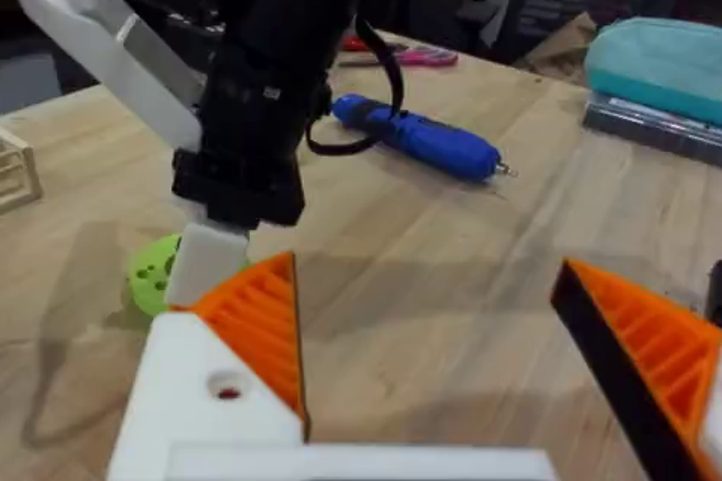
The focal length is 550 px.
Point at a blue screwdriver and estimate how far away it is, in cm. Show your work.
Pixel: (432, 142)
Endpoints: (415, 158), (433, 120)
Apparent span = √((433 - 415)² + (158 - 120)²) = 42 px
Physical span ≈ 4.4 cm
Distance from the camera = focal length · physical span / apparent span = 550 · 4.4 / 42 = 57.6 cm
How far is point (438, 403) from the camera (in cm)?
35.4
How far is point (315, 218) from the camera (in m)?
0.51
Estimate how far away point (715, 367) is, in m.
0.12
